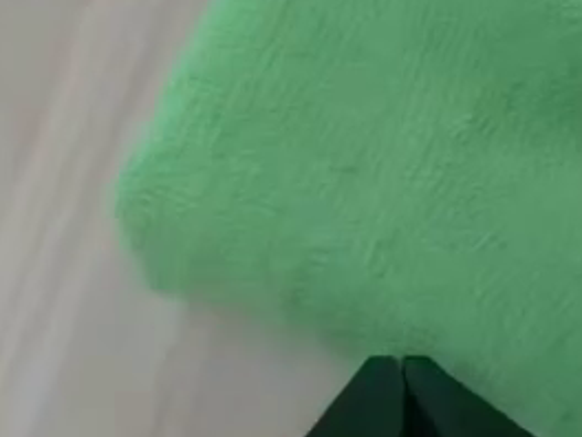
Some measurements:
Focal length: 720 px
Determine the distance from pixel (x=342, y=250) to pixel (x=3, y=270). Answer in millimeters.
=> ~75 mm
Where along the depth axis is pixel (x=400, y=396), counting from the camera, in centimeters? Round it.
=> ~9 cm
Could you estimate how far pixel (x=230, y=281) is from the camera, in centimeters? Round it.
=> ~13 cm
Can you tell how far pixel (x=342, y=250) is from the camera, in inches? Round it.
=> ~5 in
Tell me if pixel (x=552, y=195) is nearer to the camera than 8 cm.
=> No
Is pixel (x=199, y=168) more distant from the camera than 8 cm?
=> Yes
